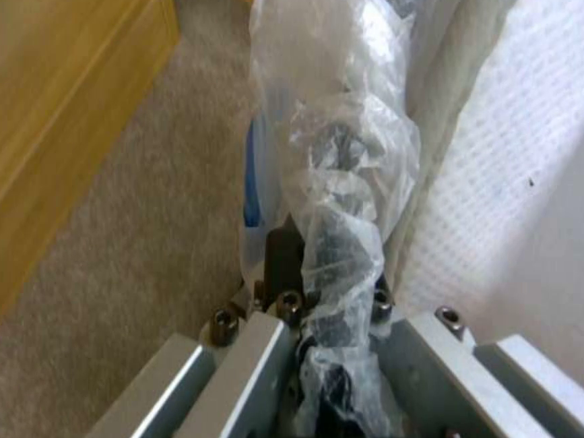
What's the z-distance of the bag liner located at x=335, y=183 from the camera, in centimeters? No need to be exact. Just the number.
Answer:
10
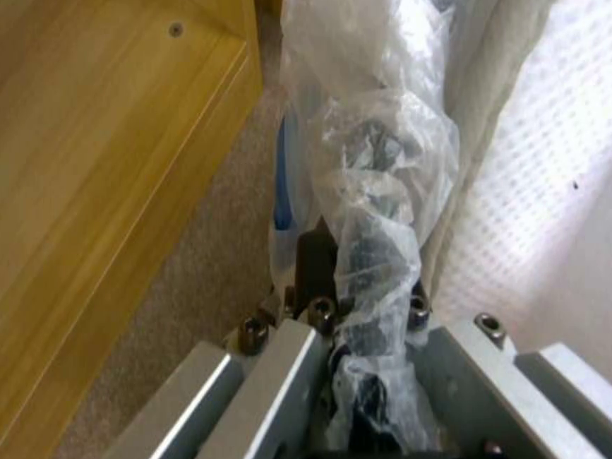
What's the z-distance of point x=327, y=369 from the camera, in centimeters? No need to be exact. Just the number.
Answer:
10
